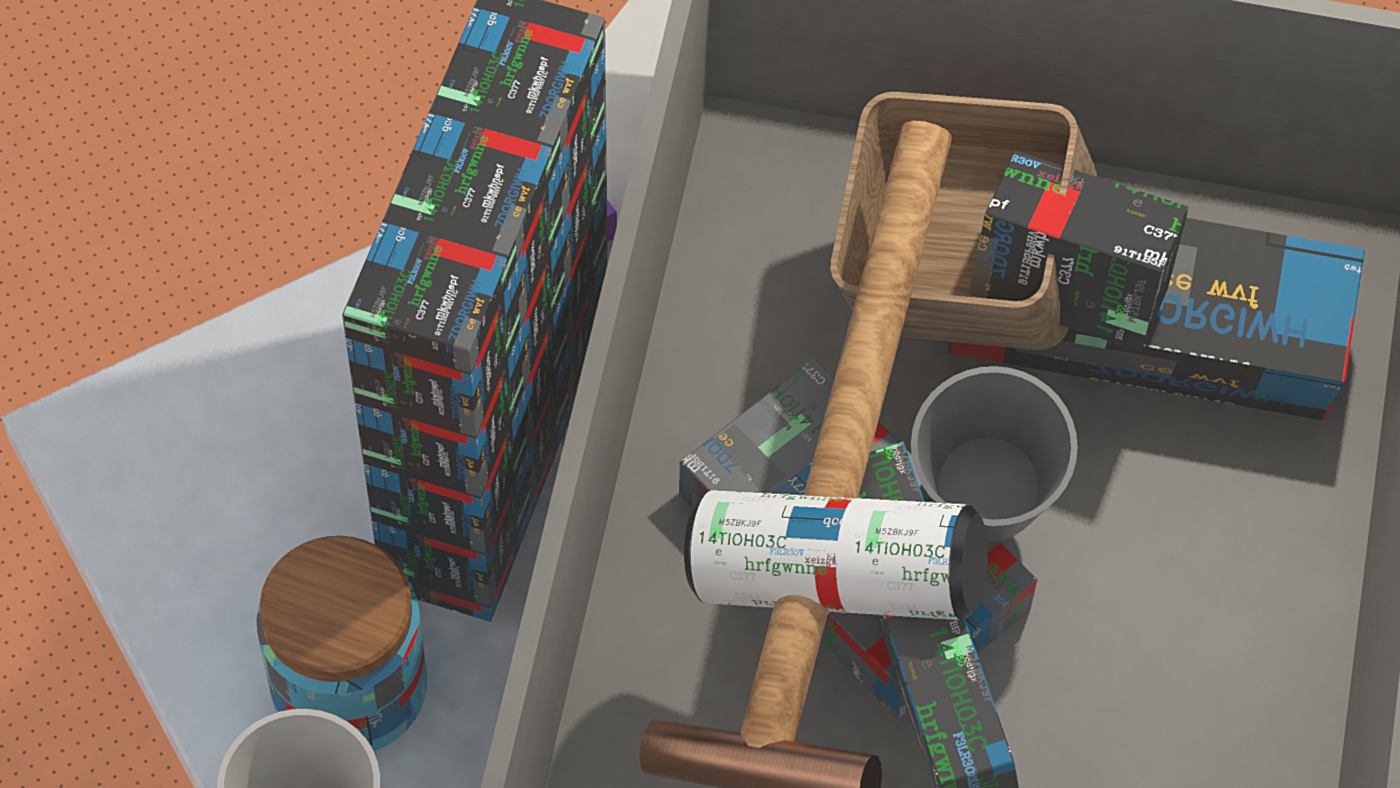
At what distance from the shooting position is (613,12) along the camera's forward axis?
2705 millimetres

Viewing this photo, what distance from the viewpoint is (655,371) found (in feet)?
6.106

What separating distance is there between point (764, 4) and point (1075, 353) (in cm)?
24.2

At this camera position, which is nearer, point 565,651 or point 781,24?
point 565,651

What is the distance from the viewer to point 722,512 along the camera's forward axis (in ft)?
5.467

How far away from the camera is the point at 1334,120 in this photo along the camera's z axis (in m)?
1.849

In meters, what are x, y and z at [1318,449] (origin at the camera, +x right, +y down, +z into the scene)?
(0.319, 0.029, 1.846)

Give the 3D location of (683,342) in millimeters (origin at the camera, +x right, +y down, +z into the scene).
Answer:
(-9, -27, 1870)

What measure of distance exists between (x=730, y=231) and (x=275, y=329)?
0.805 ft

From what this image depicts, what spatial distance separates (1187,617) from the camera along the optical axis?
1799 mm

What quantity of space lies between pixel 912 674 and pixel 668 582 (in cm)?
20.2

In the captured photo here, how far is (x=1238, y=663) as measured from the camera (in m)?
1.788

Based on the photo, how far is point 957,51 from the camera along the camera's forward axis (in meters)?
1.861

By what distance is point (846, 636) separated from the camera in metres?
1.755

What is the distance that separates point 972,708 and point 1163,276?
247 millimetres

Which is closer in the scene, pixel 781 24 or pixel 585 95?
pixel 585 95

